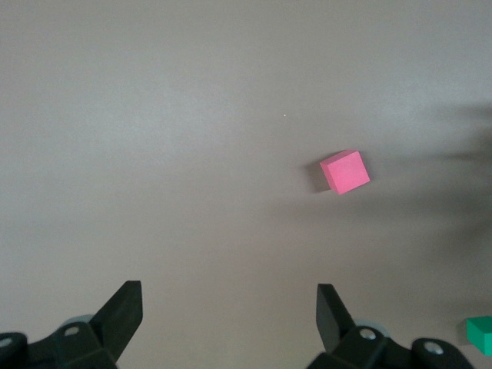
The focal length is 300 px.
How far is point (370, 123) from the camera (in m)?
0.57
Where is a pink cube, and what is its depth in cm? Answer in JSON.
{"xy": [344, 169], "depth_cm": 52.3}
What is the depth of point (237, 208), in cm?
60.1
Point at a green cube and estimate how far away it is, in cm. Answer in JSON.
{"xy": [479, 327], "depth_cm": 60.2}
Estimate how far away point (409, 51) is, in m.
0.54
